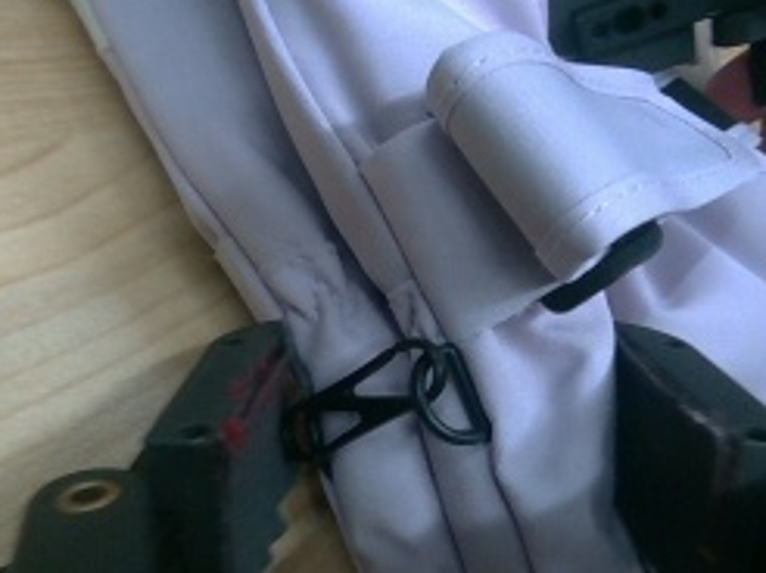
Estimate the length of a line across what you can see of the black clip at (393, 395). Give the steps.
Actual size ≈ 2.4 cm
Endpoints: (297, 404), (474, 389)
Size in pixels = √((474 - 297)² + (404 - 389)²) = 178 px
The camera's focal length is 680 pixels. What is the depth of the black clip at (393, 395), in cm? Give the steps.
Distance = focal length × actual size / size in pixels = 680 × 2.4 / 178 = 9.2 cm
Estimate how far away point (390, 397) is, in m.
0.090
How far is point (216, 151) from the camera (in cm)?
10.0
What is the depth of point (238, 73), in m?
0.101
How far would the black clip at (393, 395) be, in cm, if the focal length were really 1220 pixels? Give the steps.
Distance = focal length × actual size / size in pixels = 1220 × 2.4 / 178 = 16.4 cm
